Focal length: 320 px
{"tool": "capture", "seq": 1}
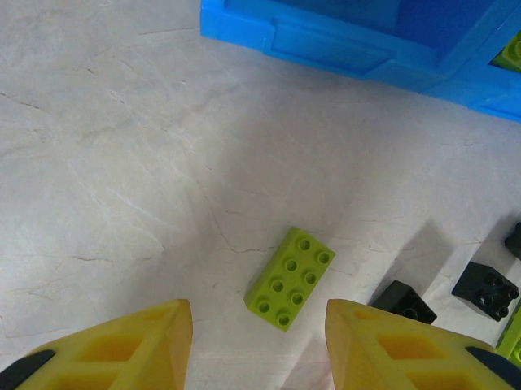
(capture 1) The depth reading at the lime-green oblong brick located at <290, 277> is 0.211 m.
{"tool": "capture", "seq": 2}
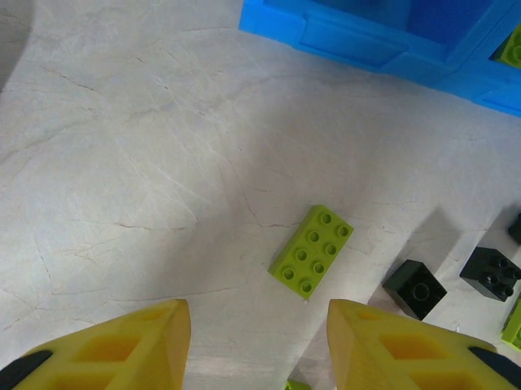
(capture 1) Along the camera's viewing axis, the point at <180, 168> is 0.218 m out.
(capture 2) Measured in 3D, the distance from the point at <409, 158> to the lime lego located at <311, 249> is 0.120 m.
